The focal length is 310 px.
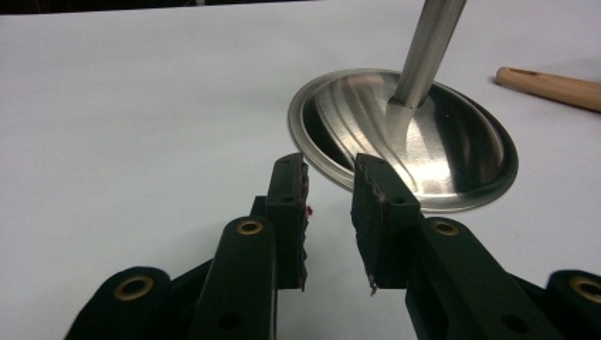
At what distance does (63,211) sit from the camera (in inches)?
5.47

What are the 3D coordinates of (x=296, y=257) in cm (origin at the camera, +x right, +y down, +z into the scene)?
(-0.1, 2.2, 7.9)

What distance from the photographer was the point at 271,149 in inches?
7.09

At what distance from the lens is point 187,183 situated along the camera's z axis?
0.157 m

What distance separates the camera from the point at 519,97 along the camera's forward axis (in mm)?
249

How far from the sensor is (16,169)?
0.155 metres

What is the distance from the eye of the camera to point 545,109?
0.238 m

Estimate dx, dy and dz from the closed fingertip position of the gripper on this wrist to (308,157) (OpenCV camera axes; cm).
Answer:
(-0.5, -0.9, 6.3)

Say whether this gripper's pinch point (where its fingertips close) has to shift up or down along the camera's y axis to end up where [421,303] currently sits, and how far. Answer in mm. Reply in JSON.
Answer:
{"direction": "down", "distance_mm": 27}

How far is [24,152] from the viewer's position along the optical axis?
16.3 centimetres

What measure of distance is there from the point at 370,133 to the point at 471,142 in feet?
0.211

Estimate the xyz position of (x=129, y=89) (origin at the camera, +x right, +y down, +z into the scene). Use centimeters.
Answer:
(-11.9, -5.6, 21.2)

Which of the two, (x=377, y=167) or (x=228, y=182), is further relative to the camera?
(x=228, y=182)

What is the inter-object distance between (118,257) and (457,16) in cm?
19.4

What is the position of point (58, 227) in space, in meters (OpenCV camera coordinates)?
(-0.106, 0.025, 0.133)

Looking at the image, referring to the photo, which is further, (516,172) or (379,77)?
(379,77)

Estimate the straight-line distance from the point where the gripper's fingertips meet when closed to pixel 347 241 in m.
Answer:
0.043

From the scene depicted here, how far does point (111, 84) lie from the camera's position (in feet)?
0.706

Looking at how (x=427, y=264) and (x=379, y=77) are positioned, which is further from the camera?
(x=379, y=77)

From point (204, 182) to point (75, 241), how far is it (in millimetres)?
60

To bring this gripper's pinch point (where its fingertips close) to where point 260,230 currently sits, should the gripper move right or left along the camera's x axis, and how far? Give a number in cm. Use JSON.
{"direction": "left", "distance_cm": 1.9}

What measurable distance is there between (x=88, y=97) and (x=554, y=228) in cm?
28.4

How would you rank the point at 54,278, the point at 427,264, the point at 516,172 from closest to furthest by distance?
the point at 427,264
the point at 54,278
the point at 516,172

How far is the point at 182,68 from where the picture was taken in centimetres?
23.8

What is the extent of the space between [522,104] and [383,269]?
238 millimetres

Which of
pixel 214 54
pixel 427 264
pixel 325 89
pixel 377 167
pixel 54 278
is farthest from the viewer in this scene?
pixel 214 54

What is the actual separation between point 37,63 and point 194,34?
4.80 inches
